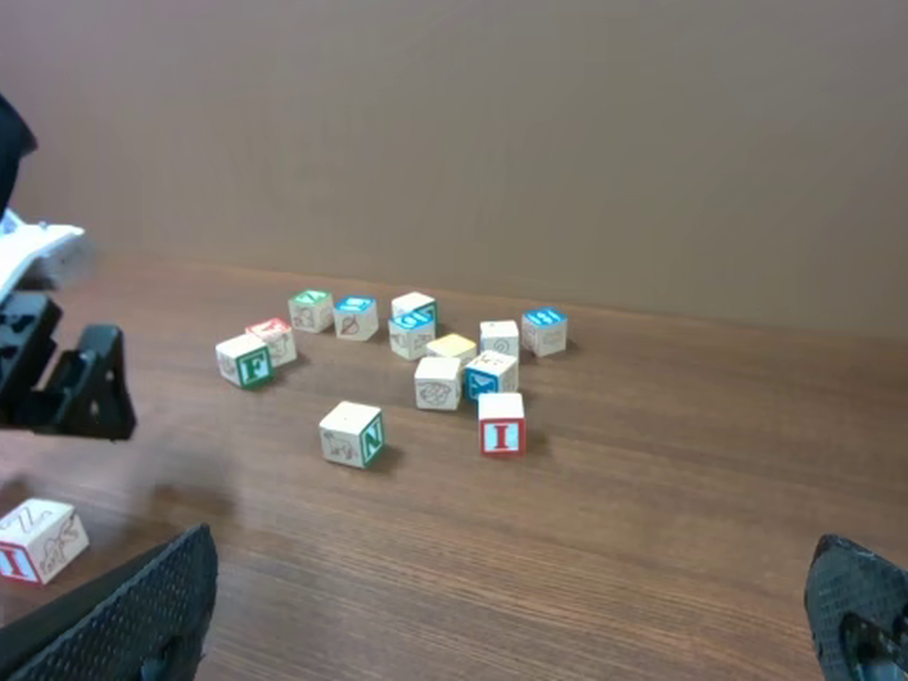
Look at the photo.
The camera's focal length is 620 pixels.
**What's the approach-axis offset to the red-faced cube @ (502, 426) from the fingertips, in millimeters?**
I'd say 271 mm.

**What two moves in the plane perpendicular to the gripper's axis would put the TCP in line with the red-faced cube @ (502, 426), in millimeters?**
Go 9 mm left and 149 mm down.

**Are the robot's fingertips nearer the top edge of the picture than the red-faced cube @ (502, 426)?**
No.

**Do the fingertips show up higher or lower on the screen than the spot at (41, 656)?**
The fingertips are higher in the image.

